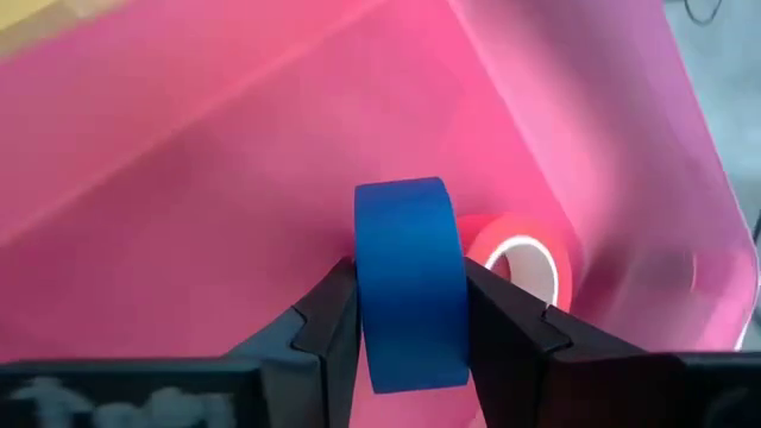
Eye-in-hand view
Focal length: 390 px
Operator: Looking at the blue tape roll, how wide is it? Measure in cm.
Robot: 2.4
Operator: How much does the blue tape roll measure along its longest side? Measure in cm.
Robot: 5.4
